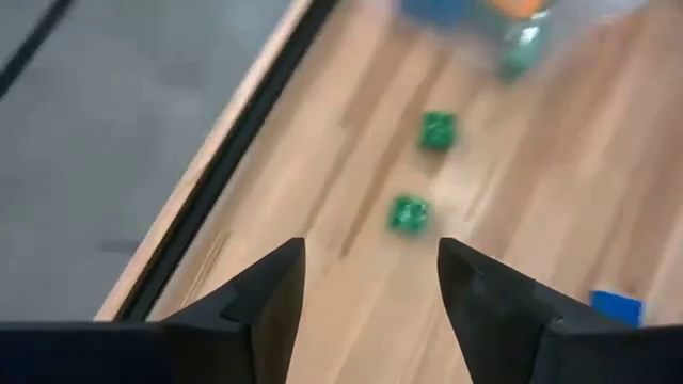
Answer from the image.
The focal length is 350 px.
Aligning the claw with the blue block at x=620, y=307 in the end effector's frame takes 24.3 cm right and 14.9 cm down.
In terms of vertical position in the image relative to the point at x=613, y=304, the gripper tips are further up.
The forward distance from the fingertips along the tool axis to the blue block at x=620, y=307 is 16.4 cm.
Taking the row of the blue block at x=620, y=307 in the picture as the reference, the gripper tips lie above it.
